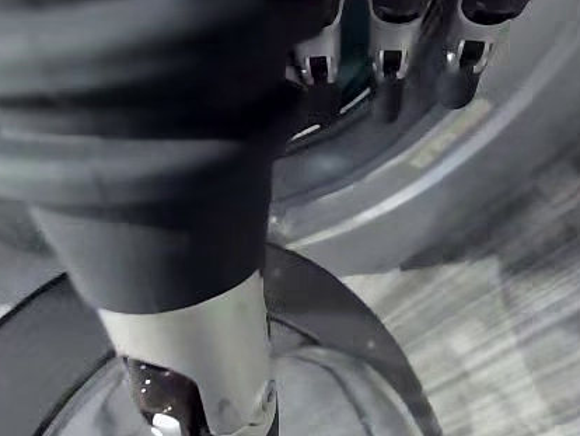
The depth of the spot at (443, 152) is 40.7 cm.
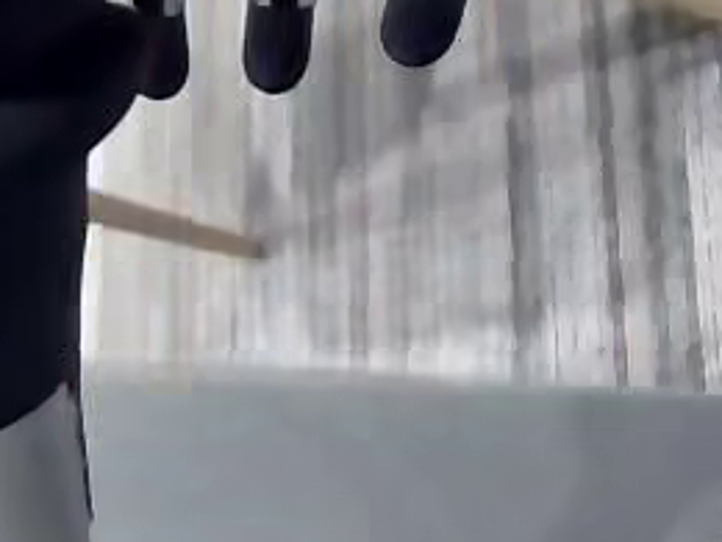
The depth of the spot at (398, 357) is 60.1 cm.
